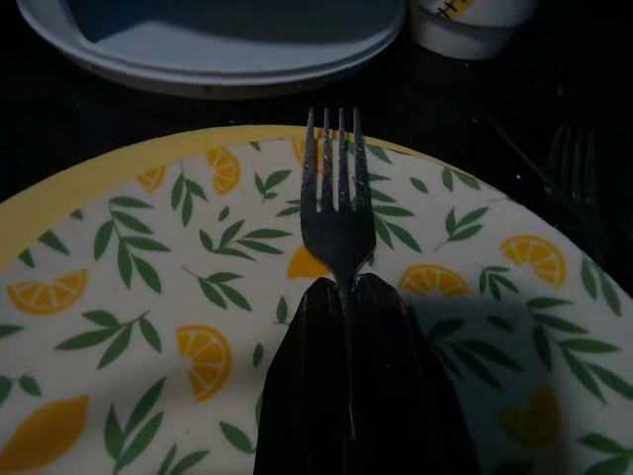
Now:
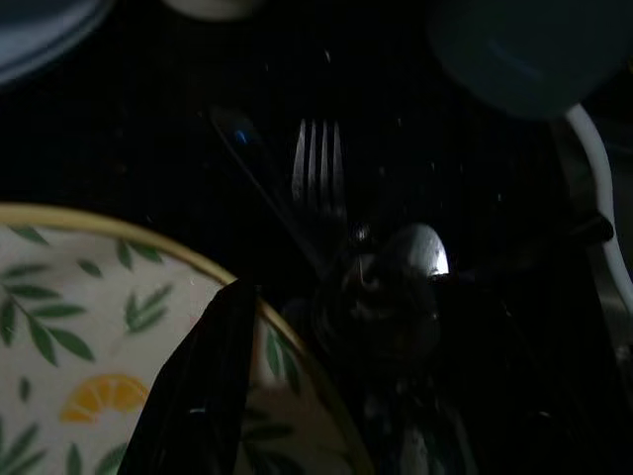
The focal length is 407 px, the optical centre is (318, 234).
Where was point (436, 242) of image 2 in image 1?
out of view
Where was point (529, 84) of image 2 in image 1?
out of view
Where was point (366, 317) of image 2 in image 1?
out of view
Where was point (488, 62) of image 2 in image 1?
out of view
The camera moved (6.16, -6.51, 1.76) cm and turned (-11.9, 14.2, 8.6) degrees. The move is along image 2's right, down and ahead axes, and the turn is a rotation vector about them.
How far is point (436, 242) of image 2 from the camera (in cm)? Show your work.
Match in image 1: out of view, so can't triangulate
Depth ≈ 14.6 cm
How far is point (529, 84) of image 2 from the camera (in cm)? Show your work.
Match in image 1: out of view, so can't triangulate
Depth ≈ 21.0 cm
